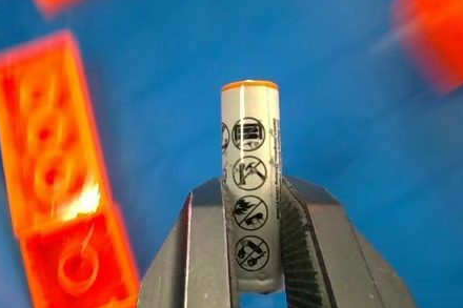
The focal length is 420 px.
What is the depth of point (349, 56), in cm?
14.2
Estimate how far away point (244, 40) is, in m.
0.150
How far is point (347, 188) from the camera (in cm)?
13.1
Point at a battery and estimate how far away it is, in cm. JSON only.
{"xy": [249, 103], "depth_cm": 9.7}
